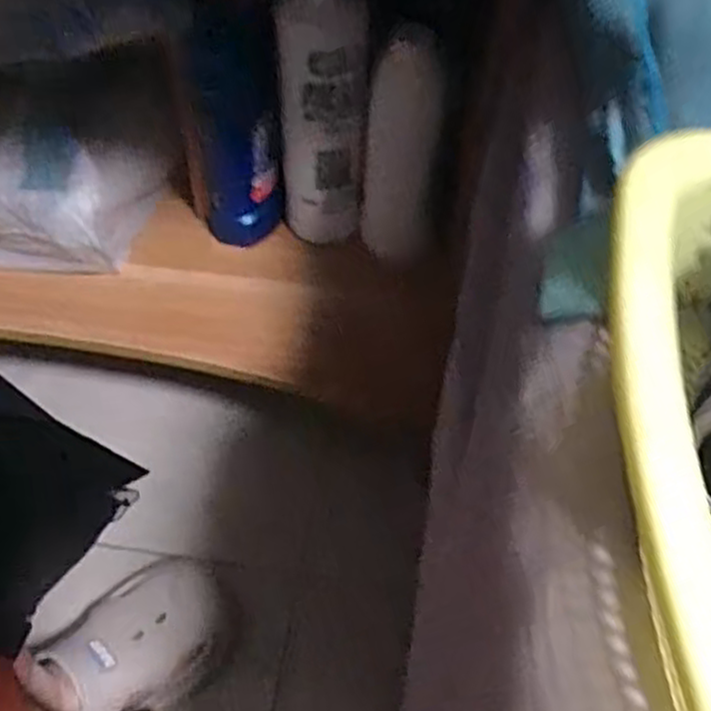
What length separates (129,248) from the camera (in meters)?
0.763

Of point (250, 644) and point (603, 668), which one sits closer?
point (603, 668)

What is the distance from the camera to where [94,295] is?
28.56 inches

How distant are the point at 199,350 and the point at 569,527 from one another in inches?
20.17

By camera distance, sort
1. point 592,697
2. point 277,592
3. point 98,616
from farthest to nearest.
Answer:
1. point 277,592
2. point 98,616
3. point 592,697

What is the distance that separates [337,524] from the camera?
70.2 centimetres

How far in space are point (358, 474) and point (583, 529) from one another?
1.659 feet

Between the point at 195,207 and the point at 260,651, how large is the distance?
425mm

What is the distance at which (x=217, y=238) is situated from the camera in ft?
2.512

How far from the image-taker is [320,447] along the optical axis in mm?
724

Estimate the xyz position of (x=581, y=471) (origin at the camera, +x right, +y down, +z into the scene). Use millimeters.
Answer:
(67, 35, 223)

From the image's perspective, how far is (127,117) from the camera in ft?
2.249

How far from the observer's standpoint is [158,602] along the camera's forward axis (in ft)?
2.046

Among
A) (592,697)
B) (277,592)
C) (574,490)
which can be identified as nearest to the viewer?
(592,697)

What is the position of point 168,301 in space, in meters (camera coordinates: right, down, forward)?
(-0.179, -0.052, 0.718)

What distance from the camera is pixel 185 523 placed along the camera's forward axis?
723 millimetres

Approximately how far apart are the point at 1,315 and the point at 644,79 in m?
0.614

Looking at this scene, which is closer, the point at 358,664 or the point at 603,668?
the point at 603,668

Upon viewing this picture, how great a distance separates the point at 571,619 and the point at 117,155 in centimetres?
63.1

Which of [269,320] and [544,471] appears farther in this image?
[269,320]

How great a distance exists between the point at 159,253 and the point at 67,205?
0.120 metres

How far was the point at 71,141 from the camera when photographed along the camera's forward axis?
65.2 centimetres

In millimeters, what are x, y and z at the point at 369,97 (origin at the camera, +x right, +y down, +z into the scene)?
(12, -216, 629)
